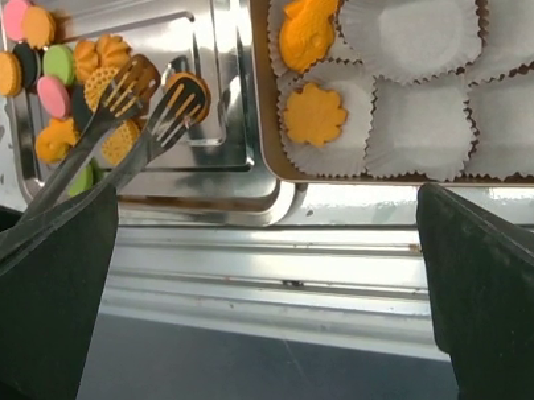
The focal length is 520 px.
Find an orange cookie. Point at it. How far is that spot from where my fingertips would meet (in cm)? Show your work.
Where the fingertips would meet: at (266, 197), depth ~ 14.9 cm
Orange cookie: at (5, 73), depth ~ 53.2 cm
Forward = object depth - fingertip depth = 53.2 - 14.9 = 38.3 cm
Right of the fingertips ~ -27.2 cm
Down from the fingertips ~ -8.1 cm
Straight-line distance = sqrt(forward**2 + right**2 + down**2) = sqrt(38.3**2 + (-27.2)**2 + (-8.1)**2) = 47.7 cm
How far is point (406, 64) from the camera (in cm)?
33.0
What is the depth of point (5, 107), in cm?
57.8
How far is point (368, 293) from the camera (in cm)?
36.6
